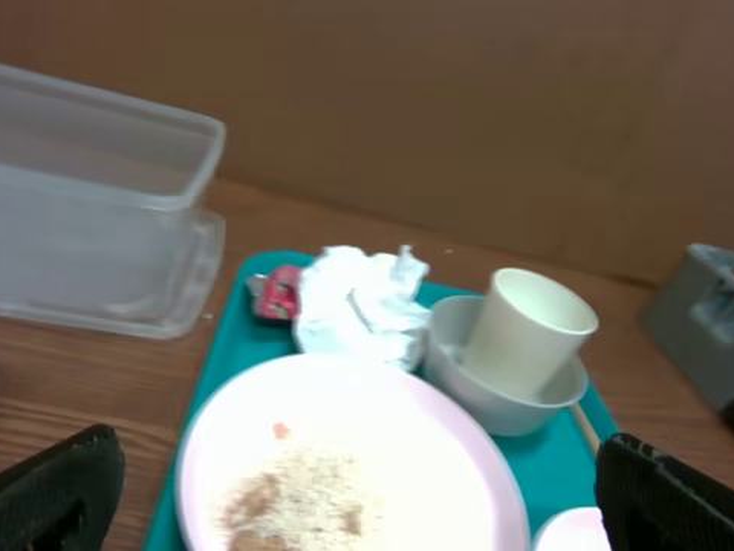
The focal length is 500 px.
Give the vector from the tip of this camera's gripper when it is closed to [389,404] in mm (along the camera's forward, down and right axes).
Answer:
(238, 53, 17)

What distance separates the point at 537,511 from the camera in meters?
0.306

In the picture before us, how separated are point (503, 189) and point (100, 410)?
19.47 inches

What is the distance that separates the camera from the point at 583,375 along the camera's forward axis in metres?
0.352

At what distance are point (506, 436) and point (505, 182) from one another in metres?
0.346

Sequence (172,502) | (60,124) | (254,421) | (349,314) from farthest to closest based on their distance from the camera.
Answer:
(60,124) → (349,314) → (254,421) → (172,502)

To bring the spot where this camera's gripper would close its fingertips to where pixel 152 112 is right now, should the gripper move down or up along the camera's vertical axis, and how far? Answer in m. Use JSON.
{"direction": "up", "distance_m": 0.169}

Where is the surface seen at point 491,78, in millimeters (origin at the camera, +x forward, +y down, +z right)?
(540, -214, 135)

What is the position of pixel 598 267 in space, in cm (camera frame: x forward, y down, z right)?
(67.3, -1.1, 31.4)

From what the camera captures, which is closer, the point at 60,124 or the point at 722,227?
the point at 60,124

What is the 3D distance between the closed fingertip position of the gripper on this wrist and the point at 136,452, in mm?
218

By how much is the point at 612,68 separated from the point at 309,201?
0.369m

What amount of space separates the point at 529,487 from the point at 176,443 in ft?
0.728

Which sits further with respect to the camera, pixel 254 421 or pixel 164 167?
pixel 164 167

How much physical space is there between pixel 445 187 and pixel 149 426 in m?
0.439

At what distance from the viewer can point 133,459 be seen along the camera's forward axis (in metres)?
0.261

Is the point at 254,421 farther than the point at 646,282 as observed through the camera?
No

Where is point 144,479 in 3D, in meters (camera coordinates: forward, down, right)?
(0.253, 0.105, -0.115)

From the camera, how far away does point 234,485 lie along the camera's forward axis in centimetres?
25.2

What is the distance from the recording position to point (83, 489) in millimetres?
81

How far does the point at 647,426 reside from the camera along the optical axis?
415mm

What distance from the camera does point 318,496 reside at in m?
0.261

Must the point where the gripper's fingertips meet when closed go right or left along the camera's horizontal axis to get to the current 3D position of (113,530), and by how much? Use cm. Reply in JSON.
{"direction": "left", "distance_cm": 11.6}

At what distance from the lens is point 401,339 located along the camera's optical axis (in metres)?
0.391

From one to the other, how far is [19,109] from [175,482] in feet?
1.122

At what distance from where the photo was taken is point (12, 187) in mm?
272

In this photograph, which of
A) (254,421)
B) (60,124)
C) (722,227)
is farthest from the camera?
(722,227)
